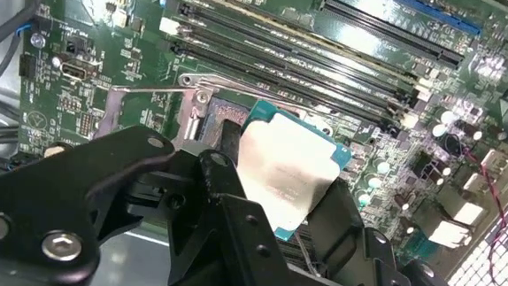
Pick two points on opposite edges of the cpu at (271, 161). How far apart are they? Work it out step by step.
Real span ~ 4.2 cm
Edge pixels: (241, 139), (319, 198)
Span in pixels = sqrt((319 - 241)**2 + (198 - 139)**2) = 98 px
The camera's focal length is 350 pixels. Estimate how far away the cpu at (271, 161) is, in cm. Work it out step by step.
Depth = focal length * real span / span in pixels = 350 * 4.2 / 98 = 15.0 cm
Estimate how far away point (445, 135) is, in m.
0.231
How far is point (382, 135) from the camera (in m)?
0.233
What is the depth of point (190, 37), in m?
0.200
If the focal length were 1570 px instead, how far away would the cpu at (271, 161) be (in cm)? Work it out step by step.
Depth = focal length * real span / span in pixels = 1570 * 4.2 / 98 = 67.3 cm
